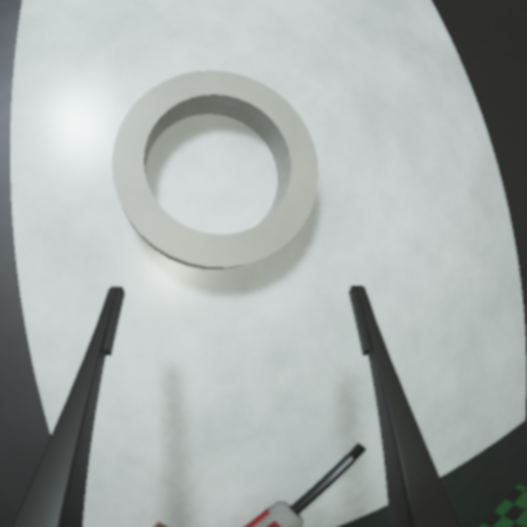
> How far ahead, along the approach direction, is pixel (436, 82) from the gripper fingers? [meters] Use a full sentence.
Ignoring sideways offset, pixel (436, 82) is ahead of the fingertips along the gripper's axis by 0.195 metres.
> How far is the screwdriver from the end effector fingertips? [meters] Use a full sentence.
The Euclidean distance from the gripper fingertips to the screwdriver is 0.148 metres.
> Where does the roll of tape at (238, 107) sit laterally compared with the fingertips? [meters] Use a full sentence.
Compared with the fingertips, the roll of tape sits off to the side by 0.001 metres to the right.
